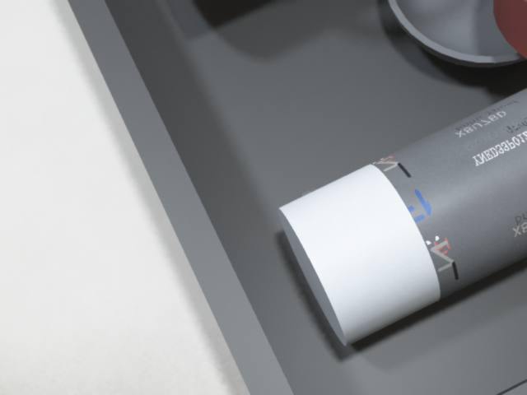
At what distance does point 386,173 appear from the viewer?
1.038ft

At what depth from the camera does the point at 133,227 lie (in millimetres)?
378

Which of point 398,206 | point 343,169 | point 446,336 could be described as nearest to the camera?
point 398,206

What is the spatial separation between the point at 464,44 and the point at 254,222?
4.99 inches

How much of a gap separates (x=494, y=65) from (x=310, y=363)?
0.148 metres

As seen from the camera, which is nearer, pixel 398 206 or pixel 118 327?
pixel 398 206

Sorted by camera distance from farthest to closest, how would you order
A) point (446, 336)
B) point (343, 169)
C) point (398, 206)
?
point (343, 169) > point (446, 336) > point (398, 206)

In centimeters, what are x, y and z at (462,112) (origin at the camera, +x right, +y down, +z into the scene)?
(9.0, -3.8, 37.9)

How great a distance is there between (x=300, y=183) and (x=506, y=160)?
99 mm

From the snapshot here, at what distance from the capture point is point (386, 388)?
345mm

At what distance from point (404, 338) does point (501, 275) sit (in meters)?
0.050

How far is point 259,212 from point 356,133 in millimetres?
57

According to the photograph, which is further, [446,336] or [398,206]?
[446,336]

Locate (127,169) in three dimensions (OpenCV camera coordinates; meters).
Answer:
(-0.063, -0.013, 0.387)

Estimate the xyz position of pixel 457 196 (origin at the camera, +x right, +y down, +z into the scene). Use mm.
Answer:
(70, 0, 306)

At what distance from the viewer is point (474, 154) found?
0.311 meters

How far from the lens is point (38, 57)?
40.8 centimetres

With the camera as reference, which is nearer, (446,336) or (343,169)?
(446,336)

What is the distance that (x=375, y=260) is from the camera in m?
0.302

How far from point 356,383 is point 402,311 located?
4.8cm

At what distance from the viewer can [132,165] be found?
387mm

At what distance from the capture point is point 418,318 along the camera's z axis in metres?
0.353

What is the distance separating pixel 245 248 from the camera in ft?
1.206
